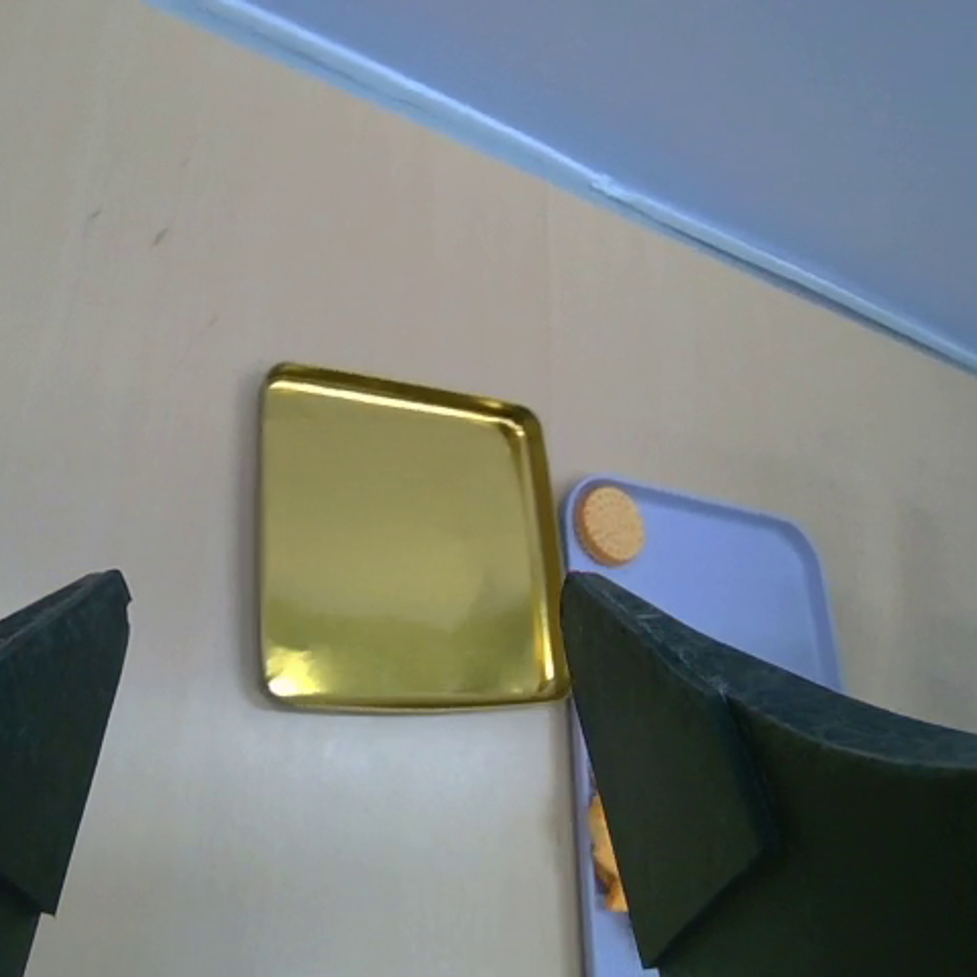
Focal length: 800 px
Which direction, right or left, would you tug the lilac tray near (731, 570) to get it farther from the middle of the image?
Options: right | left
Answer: right
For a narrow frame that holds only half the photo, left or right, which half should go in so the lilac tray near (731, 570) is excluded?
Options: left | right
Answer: left
